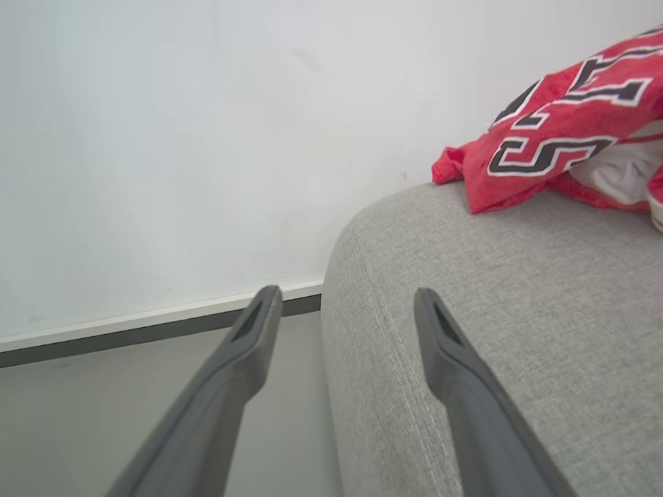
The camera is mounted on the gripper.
Question: What's farther from the viewpoint: pixel <50, 326> or the large light-grey upholstered seat at <566, 345>?
Answer: Pixel <50, 326>.

Question: What's farther from the viewpoint: the red lettered jersey at <601, 83> or pixel <306, 234>?
Answer: Pixel <306, 234>.

Question: What's farther from the viewpoint: pixel <520, 25> or pixel <101, 407>?
Answer: Pixel <101, 407>.

Question: What's farther from the viewpoint: pixel <200, 132> or pixel <117, 339>?
Answer: Pixel <117, 339>.

Question: What is the depth value of pixel <609, 433>?
Answer: About 4.1 in.

